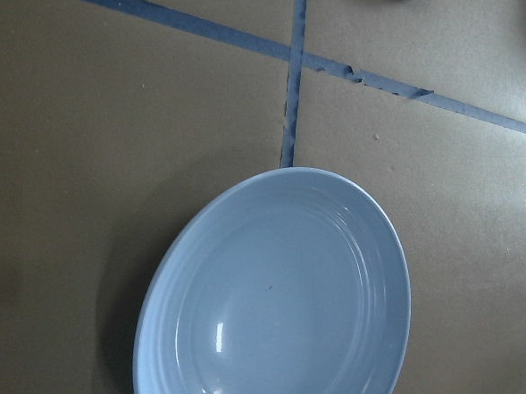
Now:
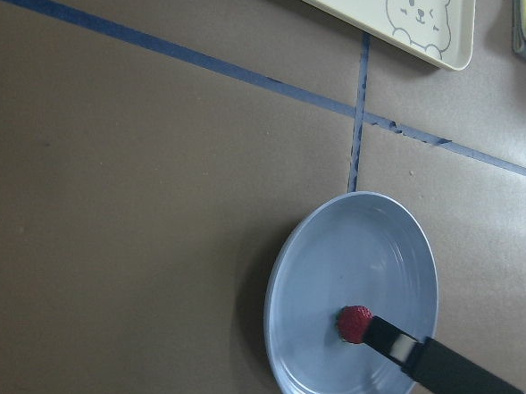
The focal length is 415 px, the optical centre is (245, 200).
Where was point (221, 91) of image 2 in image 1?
[56, 20]
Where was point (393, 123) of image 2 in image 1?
[349, 69]
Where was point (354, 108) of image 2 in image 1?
[289, 47]
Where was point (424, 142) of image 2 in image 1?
[395, 94]
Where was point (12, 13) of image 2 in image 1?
out of view
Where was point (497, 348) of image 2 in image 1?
[493, 352]
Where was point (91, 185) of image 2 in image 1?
out of view
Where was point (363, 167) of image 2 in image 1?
[303, 132]
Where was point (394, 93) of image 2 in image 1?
[349, 26]
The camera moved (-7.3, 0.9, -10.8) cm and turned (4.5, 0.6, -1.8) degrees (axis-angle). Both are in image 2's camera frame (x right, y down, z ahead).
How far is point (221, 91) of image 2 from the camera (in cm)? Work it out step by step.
Match in image 1: (56, 20)
Lens distortion: small
Without the rotation = (56, 20) rotated by (-4.5, -0.6, 1.8) degrees = (62, 51)
Disparity in x = 62 - 221 = -159 px
Pixels from centre = 62 - 245 = -183 px
Depth = (focal length * move right - pixels from centre * move ahead) / disparity = (415 * (-7.3) - (-183) * (-10.8)) / (-159) = (-3029.5 - 1976.4) / (-159) = -5005.9 / (-159) = 31.5 cm
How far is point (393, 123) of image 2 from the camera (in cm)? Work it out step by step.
Match in image 1: (349, 69)
Lens distortion: small
Without the rotation = (349, 69) rotated by (-4.5, -0.6, 1.8) degrees = (346, 107)
Disparity in x = 346 - 393 = -47 px
Pixels from centre = 346 - 245 = 101 px
Depth = (focal length * move right - pixels from centre * move ahead) / disparity = (415 * (-7.3) - 101 * (-10.8)) / (-47) = (-3029.5 - (-1090.8)) / (-47) = -1938.7 / (-47) = 41.2 cm
